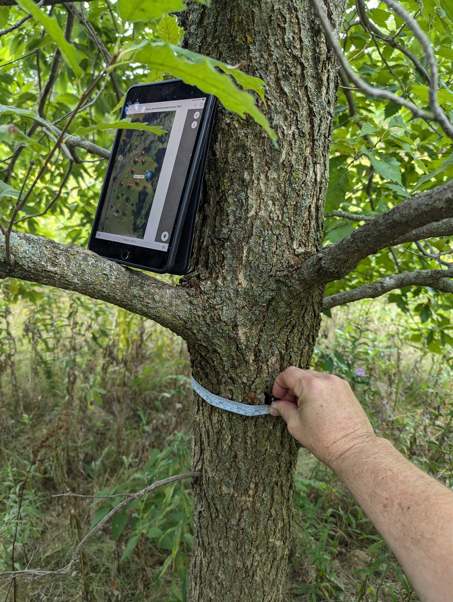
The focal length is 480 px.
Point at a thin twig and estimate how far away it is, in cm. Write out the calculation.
Location: (68, 124)
Opposite edges: (22, 205), (115, 55)
Span in the image = √((115 − 22)² + (205 − 55)²) = 176 px
True span ≈ 11.5 cm
Depth = focal length × true span ÷ span in the image = 480 × 11.5 ÷ 176 = 31.4 cm
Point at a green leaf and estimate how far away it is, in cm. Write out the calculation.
Location: (203, 78)
Opposite edges: (147, 46), (275, 135)
Span in the image = √((275 − 147)² + (135 − 46)²) = 156 px
True span ≈ 9.9 cm
Depth = focal length × true span ÷ span in the image = 480 × 9.9 ÷ 156 = 30.5 cm
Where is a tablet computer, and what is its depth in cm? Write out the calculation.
Location: (154, 179)
Opposite edges: (135, 265), (178, 79)
Span in the image = √((178 − 135)² + (265 − 79)²) = 191 px
True span ≈ 20.9 cm
Depth = focal length × true span ÷ span in the image = 480 × 20.9 ÷ 191 = 52.5 cm
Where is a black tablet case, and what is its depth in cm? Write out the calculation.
Location: (192, 214)
Opposite edges: (177, 275), (216, 103)
Span in the image = √((216 − 177)² + (275 − 103)²) = 176 px
True span ≈ 18.9 cm
Depth = focal length × true span ÷ span in the image = 480 × 18.9 ÷ 176 = 51.5 cm
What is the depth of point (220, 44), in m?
0.497
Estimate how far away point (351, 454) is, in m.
0.474
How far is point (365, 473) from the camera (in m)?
0.453
